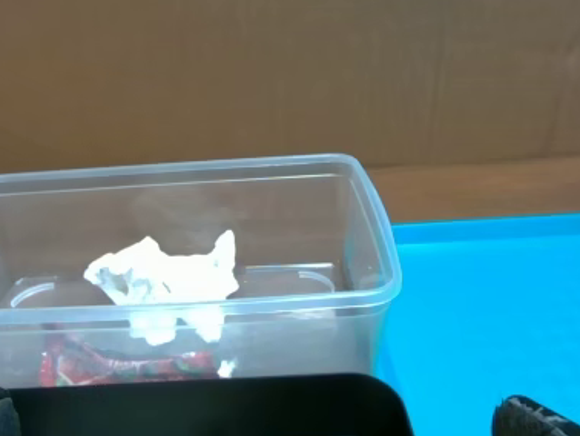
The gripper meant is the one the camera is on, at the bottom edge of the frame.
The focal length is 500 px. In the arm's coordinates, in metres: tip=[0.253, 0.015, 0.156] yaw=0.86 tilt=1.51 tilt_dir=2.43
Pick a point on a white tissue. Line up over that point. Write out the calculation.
White tissue: pixel (145, 277)
Where the gripper would land: below the picture
Gap right in the picture ≈ -0.086 m
Gap up in the picture ≈ 0.221 m
Picture right, in the arm's axes = (cos(yaw), sin(yaw)) = (cos(0.86), sin(0.86)) = (0.652, 0.758)
Picture up, in the arm's axes = (-sin(yaw), cos(yaw)) = (-0.758, 0.652)
Move = gap right × picture right + gap up × picture up = -0.086 × (0.652, 0.758) + 0.221 × (-0.758, 0.652) = (-0.224, 0.079) m
New position = tip + move = (0.253, 0.015) + (-0.224, 0.079) = (0.029, 0.094) m
Length of the move = √((-0.224)² + 0.079²) = 0.238 m
Lined up to begin with (within 0.02 m)? 0.238 ≥ 0.02, so no
